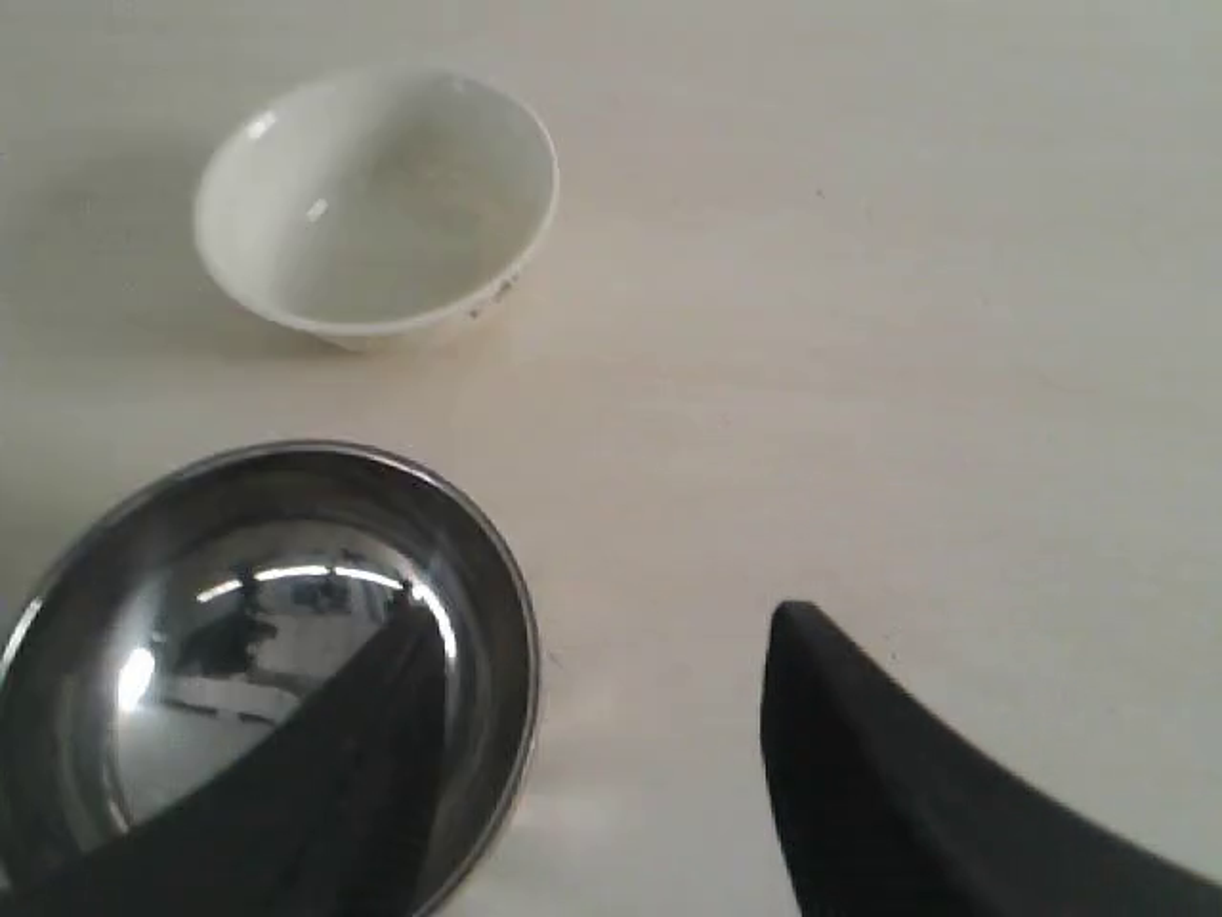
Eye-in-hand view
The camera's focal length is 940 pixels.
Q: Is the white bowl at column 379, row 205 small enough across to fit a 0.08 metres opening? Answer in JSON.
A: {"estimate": false}
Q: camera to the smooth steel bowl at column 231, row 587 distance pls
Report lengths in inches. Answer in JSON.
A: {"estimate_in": 10.4}
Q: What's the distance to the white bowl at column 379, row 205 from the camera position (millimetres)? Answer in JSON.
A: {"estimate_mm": 402}
